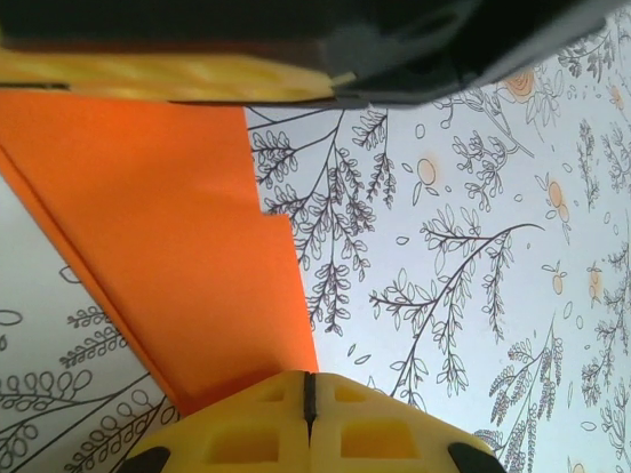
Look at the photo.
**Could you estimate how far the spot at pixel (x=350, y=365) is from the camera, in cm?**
11.2 cm.

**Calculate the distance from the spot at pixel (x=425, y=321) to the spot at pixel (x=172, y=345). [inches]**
3.0 in.

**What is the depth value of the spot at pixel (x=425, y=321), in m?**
0.133 m.

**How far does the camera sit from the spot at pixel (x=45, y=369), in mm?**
71 mm.

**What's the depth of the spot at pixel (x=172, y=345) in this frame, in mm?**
84 mm.

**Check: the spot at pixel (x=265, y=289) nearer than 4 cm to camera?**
No.

